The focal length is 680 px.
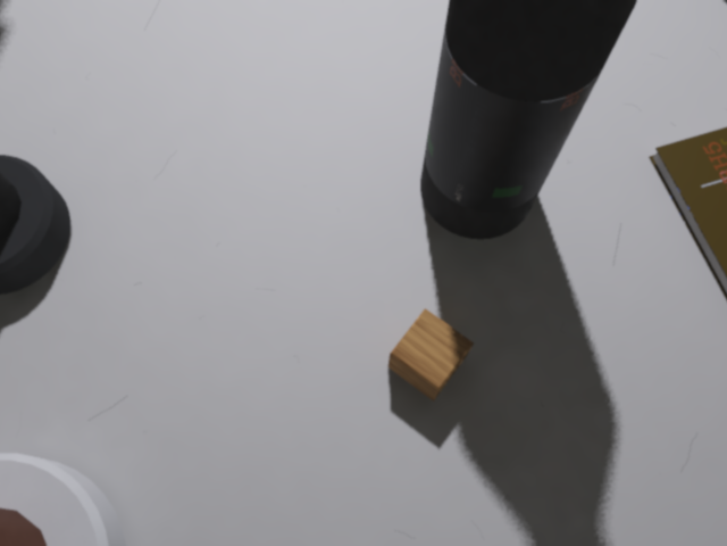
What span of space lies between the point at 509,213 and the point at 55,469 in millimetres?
294

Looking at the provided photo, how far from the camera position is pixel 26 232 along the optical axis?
0.405 metres

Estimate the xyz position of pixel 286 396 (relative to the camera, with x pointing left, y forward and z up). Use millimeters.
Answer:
(46, 404, -74)

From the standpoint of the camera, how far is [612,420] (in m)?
0.399

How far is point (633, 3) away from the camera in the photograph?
27.2cm

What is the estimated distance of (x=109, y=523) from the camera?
358 mm

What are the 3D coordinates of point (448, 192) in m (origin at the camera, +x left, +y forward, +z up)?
(-0.050, 0.402, 0.047)

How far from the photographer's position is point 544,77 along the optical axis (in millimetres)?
286

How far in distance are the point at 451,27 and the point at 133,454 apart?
29.0cm

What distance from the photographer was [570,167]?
0.460 m

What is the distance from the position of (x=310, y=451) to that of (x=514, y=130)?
211mm

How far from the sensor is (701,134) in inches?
17.91

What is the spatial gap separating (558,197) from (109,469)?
0.327 m

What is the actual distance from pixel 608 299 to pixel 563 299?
0.090 feet

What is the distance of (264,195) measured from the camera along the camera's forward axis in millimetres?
453

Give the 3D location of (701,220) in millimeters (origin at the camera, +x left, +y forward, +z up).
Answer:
(-213, 432, 33)

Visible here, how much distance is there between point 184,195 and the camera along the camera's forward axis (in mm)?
453
